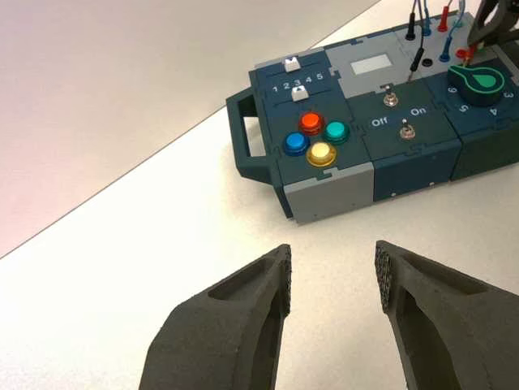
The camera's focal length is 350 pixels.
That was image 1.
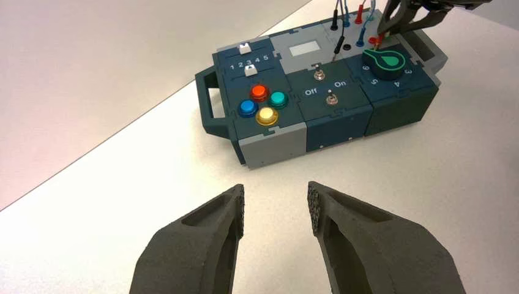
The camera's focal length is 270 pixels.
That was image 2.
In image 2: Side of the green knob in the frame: right.
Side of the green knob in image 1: right.
